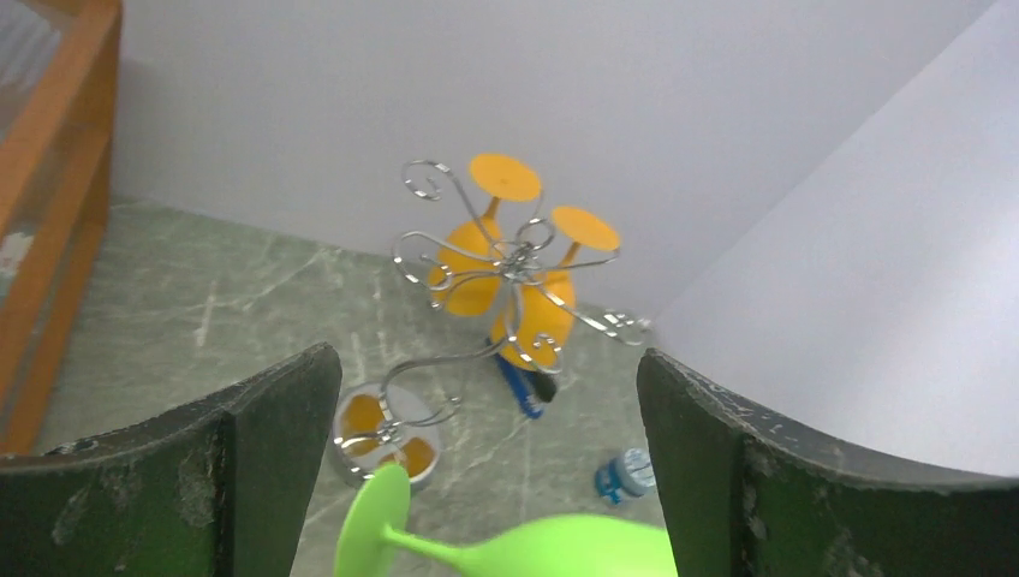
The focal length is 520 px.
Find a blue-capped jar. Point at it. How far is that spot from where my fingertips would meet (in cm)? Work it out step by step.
Where the fingertips would meet: at (486, 352), depth ≈ 14.9 cm
Blue-capped jar: at (624, 477), depth ≈ 72.4 cm
Ahead = object depth - fingertip depth = 72.4 - 14.9 = 57.5 cm
Right of the fingertips ≈ 16.9 cm
Down from the fingertips ≈ 24.3 cm
Total distance = √(ahead² + right² + down²) = √(57.5² + 16.9² + 24.3²) = 64.7 cm
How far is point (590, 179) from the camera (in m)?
0.840
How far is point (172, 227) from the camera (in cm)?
68.2
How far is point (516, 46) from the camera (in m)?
0.652
